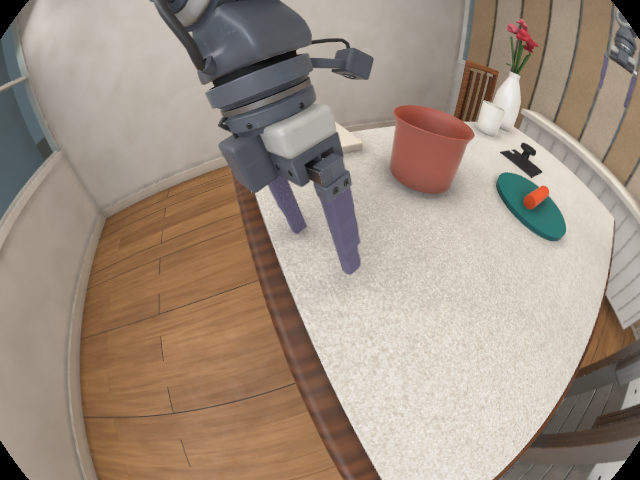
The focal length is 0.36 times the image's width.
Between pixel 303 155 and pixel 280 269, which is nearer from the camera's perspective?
pixel 303 155

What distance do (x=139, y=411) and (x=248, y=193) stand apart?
118.5 centimetres

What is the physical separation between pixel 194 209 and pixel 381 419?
1.643 meters

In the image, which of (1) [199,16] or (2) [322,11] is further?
(2) [322,11]

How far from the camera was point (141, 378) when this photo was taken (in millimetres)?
718

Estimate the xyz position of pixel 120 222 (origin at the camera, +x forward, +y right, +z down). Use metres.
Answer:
(1.420, -1.712, -0.150)

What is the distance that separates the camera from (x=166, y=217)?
1.407 metres

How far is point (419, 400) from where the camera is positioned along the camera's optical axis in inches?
5.86

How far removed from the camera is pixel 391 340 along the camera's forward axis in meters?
0.187

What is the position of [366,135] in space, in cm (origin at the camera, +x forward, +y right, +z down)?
(43.7, 9.8, -22.0)

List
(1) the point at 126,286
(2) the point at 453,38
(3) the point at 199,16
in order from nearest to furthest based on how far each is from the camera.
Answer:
1. (3) the point at 199,16
2. (1) the point at 126,286
3. (2) the point at 453,38

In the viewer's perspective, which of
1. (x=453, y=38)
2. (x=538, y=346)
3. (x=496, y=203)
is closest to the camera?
(x=538, y=346)

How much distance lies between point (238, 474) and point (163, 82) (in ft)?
7.354

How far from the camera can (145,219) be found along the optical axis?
141.3 centimetres

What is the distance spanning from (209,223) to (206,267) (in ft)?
1.126

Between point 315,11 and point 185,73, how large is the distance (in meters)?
1.051

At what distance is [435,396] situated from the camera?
149 mm

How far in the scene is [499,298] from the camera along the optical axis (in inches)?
7.89

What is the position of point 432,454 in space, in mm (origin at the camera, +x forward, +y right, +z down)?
(114, 95, 182)

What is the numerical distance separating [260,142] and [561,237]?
48.1cm

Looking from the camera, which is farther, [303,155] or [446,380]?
[446,380]

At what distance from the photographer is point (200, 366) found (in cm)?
79.9

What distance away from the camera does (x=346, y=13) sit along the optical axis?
3.744 ft
